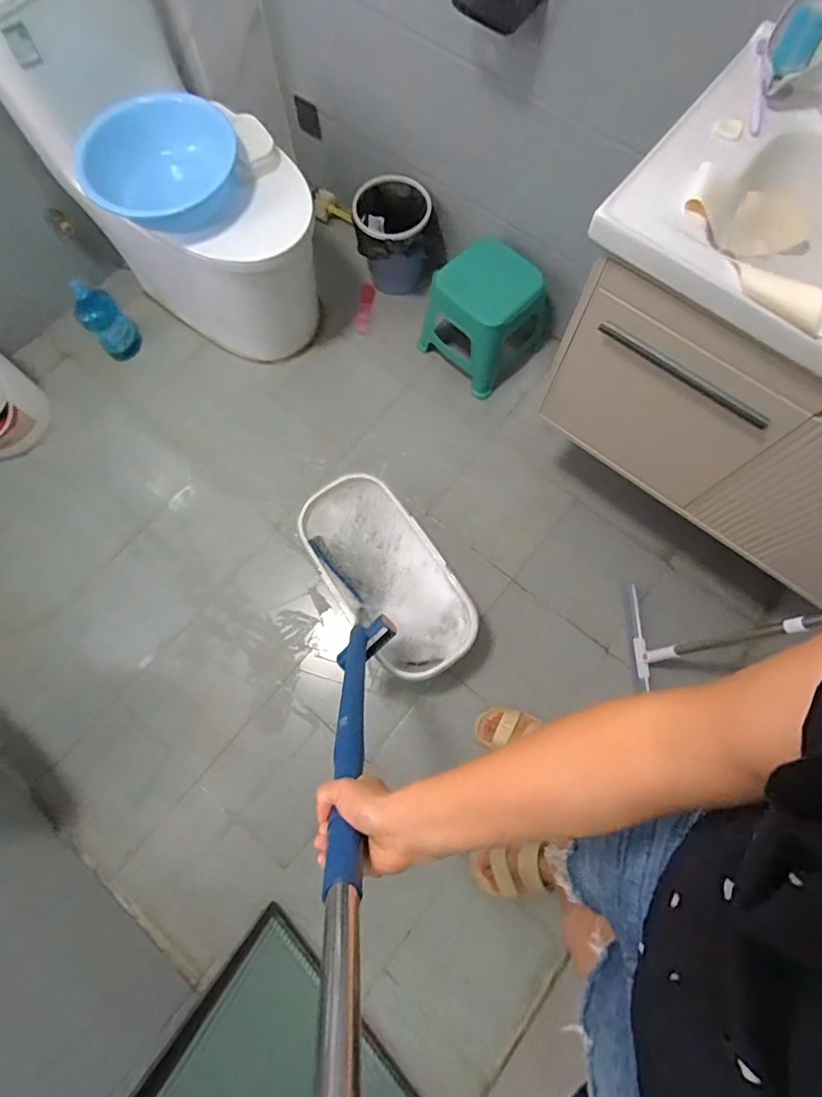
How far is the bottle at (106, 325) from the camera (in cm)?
136.5
